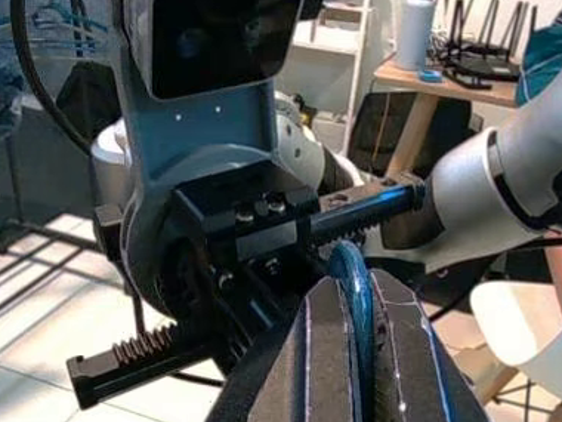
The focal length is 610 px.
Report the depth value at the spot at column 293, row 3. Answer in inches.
6.5 inches.

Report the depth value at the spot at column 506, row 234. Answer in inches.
12.2 inches.

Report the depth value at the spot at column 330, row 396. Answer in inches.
2.8 inches.

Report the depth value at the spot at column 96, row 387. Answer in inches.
7.3 inches.

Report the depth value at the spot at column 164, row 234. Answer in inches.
7.9 inches.

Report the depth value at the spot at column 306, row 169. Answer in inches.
13.3 inches.

